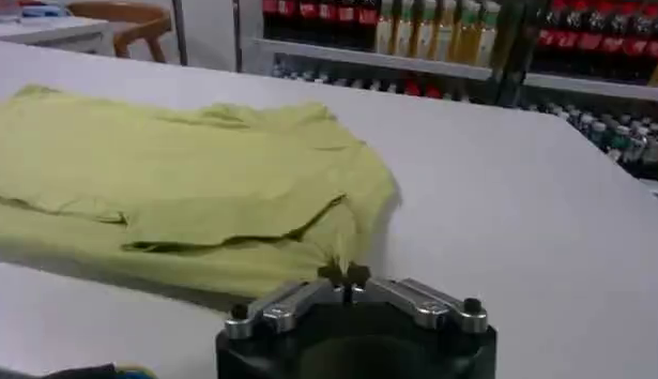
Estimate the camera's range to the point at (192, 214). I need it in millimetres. 300 millimetres
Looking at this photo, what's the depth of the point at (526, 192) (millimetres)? 382 millimetres
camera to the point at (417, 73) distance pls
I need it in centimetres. 144.8 centimetres
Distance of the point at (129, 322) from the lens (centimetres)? 21.1 centimetres
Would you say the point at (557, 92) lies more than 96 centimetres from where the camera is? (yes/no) Yes
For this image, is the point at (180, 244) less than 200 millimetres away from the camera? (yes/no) No
